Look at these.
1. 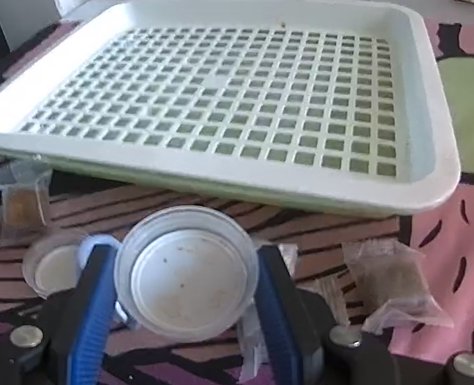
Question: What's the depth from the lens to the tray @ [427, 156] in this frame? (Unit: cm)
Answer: 20.5 centimetres

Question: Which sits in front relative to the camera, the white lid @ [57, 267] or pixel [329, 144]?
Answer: the white lid @ [57, 267]

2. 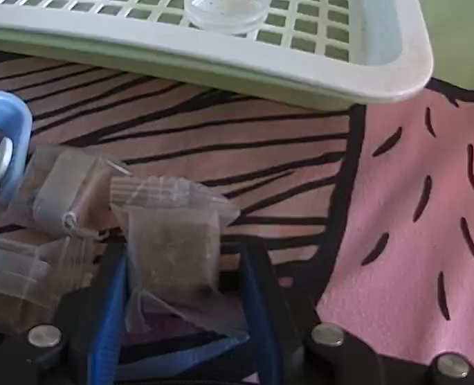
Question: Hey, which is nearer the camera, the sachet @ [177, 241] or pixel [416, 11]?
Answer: the sachet @ [177, 241]

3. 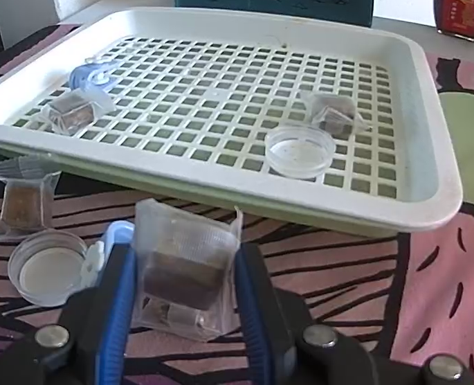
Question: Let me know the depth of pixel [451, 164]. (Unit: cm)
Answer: 20.7 centimetres

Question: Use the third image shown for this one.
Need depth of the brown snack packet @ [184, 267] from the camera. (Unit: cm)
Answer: 12.0 centimetres

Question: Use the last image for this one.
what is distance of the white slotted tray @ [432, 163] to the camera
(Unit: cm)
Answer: 21.1 centimetres

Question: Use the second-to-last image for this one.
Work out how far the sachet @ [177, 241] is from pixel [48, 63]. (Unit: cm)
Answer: 12.3 centimetres

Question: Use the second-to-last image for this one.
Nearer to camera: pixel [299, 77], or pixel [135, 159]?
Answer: pixel [299, 77]

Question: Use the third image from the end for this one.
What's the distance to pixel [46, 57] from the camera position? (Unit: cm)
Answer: 32.6 centimetres

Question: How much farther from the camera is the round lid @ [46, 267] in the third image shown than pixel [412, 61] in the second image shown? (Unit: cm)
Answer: 5.0 centimetres

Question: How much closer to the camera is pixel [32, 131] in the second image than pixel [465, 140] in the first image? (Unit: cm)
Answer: 9.8 centimetres

